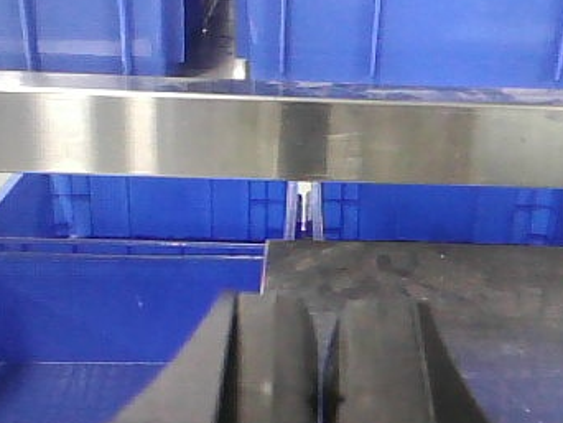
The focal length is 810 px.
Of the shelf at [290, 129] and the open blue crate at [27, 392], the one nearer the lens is the shelf.
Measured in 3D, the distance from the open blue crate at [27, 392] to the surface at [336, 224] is 541 mm.
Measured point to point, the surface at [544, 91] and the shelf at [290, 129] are 179 mm apart.
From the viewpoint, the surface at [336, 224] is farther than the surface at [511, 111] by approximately 804 mm.
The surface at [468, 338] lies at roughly 467 mm from the camera.
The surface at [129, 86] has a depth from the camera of 536 mm.
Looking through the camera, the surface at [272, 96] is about 524 mm away.
